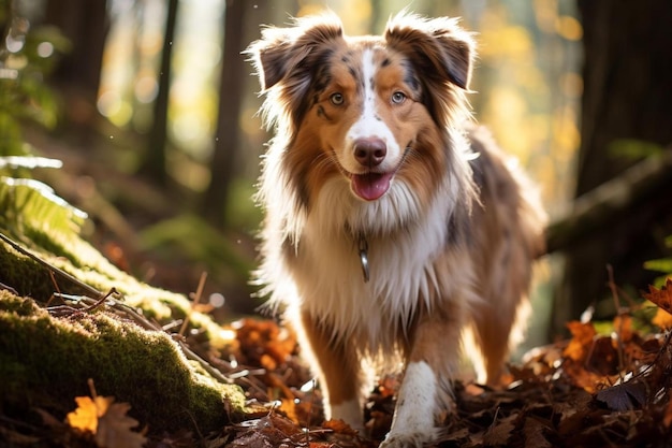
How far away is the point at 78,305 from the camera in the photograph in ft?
11.4

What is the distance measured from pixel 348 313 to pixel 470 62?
5.91 feet

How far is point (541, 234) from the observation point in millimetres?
6504

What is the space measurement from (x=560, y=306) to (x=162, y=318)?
16.2ft

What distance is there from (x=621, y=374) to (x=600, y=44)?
5076mm

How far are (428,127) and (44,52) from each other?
396 cm

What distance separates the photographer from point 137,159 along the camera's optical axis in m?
16.0

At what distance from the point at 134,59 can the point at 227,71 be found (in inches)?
659

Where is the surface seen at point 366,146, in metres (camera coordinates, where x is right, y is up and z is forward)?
(0.17, 0.43, 3.90)

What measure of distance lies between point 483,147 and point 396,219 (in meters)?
1.68

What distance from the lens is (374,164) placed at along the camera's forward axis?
3.99m

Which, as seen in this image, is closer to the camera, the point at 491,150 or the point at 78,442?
the point at 78,442

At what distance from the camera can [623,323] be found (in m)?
4.48

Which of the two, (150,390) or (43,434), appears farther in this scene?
(150,390)

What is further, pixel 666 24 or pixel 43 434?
pixel 666 24

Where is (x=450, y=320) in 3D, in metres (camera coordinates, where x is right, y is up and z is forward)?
(0.71, -0.60, 4.35)

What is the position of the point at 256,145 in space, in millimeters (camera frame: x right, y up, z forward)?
(-3276, 3210, 28703)

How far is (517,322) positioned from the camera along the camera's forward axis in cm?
614

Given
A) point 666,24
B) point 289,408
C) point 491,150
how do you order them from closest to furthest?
point 289,408, point 491,150, point 666,24

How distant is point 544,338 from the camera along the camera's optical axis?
8.78m

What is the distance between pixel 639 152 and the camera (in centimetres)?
597

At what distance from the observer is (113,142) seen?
17156 millimetres

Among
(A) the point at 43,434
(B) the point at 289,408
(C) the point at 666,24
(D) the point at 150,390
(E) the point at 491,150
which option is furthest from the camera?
(C) the point at 666,24
